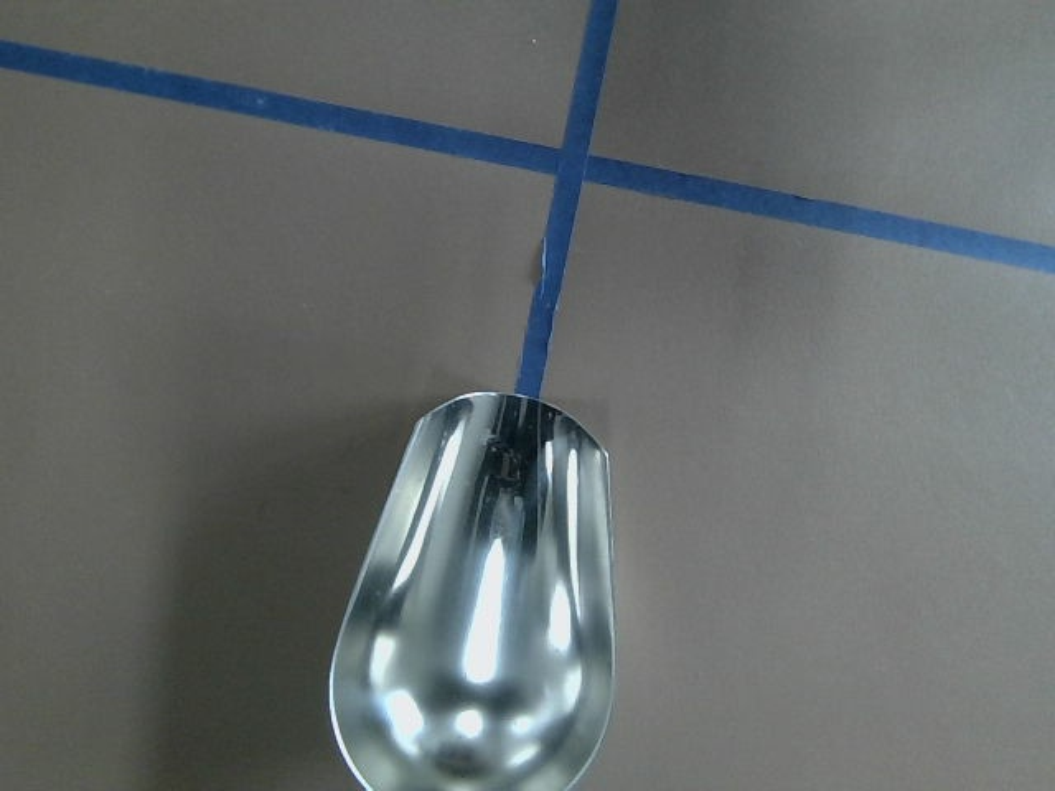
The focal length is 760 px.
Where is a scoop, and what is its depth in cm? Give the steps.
Pixel: (473, 655)
Edges: (353, 591), (610, 591)
Span in the image = 610 - 353 = 257 px
Real span ~ 9.3 cm
Distance from the camera = focal length * real span / span in the image = 760 * 9.3 / 257 = 27.5 cm
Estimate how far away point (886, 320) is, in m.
0.298
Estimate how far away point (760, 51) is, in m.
0.289
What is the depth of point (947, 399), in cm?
30.1
